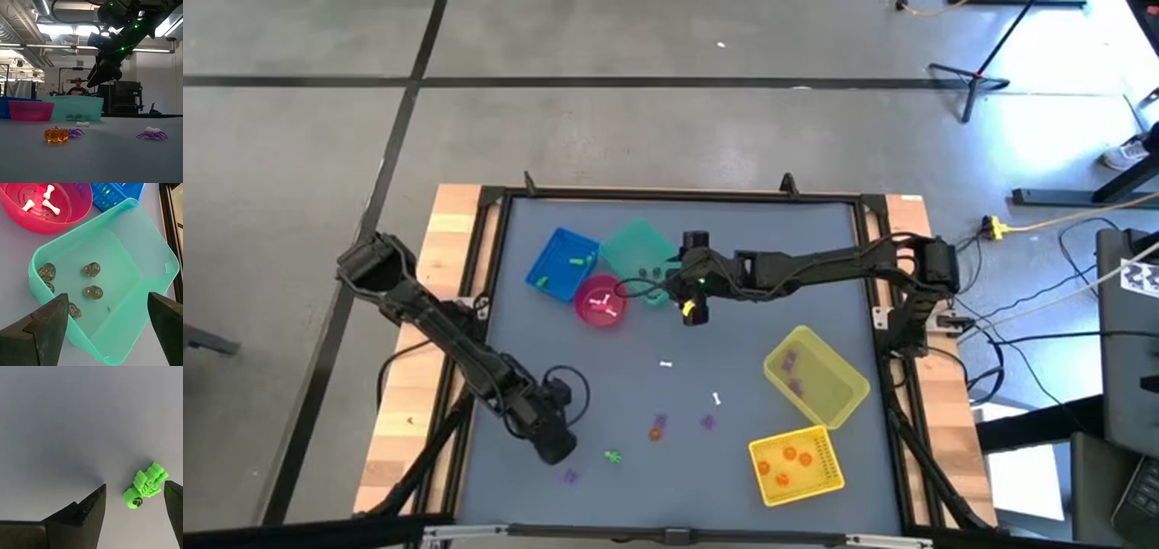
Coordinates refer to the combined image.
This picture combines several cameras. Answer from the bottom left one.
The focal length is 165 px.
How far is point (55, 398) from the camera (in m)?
0.077
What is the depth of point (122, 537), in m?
0.147
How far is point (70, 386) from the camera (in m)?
0.077
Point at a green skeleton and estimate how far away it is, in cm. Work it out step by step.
Position in the image: (145, 485)
Edges: (123, 499), (164, 470)
Span in pixels = √((164 - 123)² + (499 - 470)²) = 50 px
Physical span ≈ 3.5 cm
Depth = focal length × physical span / span in pixels = 165 × 3.5 / 50 = 11.6 cm
